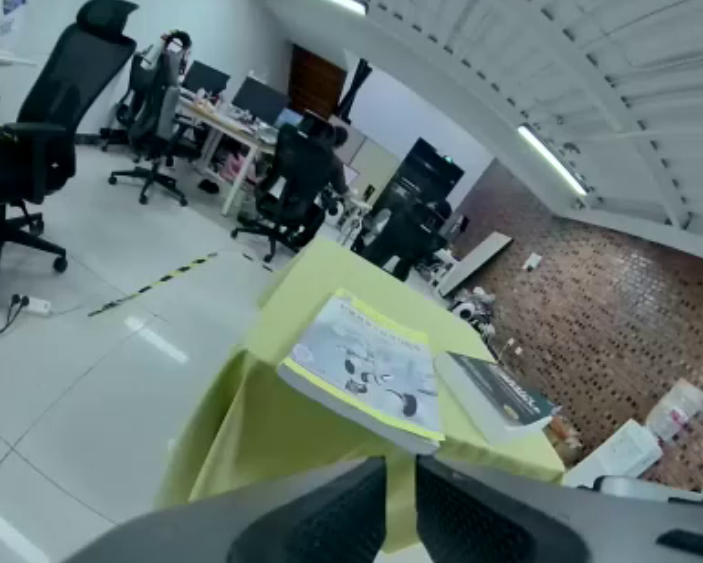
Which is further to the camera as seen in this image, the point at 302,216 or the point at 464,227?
the point at 464,227

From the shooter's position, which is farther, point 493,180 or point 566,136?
point 493,180

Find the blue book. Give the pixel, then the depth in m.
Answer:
(501,390), 0.399 m

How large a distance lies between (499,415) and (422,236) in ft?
6.276

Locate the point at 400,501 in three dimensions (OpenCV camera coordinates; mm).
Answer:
(71, 363, 366)

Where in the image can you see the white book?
(369, 366)

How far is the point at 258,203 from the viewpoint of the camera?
7.304ft

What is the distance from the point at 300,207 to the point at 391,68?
3.002 meters

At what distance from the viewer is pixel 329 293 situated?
19.34 inches

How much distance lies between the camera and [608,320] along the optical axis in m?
2.194

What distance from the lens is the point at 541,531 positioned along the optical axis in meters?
0.041

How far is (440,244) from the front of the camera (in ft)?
7.297

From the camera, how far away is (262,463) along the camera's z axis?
31.7 cm

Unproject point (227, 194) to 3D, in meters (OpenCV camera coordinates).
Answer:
(-1.401, -0.990, 3.075)

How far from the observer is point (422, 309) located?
707 mm

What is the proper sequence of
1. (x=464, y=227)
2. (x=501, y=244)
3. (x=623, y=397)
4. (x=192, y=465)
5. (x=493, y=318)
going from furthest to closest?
1. (x=464, y=227)
2. (x=501, y=244)
3. (x=493, y=318)
4. (x=623, y=397)
5. (x=192, y=465)

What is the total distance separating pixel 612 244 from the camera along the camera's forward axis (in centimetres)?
265.1

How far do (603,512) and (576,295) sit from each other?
389.8cm

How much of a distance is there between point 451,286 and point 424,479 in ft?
18.130
